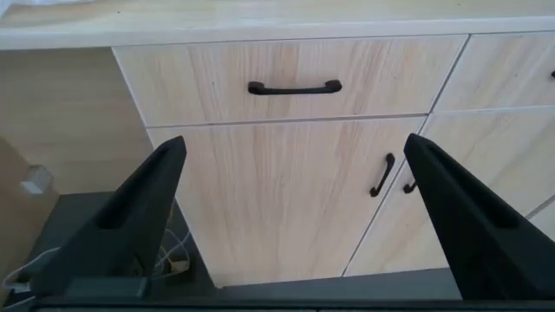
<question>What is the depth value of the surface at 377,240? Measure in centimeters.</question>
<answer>95.2</answer>
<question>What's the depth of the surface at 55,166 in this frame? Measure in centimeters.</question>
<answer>118.1</answer>
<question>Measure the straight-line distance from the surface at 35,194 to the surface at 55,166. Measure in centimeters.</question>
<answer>13.9</answer>
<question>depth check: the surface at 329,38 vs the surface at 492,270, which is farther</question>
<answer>surface at 329,38</answer>
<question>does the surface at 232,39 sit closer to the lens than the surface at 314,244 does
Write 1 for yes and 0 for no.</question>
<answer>1</answer>
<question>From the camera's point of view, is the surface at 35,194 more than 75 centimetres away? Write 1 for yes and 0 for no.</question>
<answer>1</answer>
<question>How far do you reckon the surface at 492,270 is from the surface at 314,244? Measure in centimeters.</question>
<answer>87.6</answer>
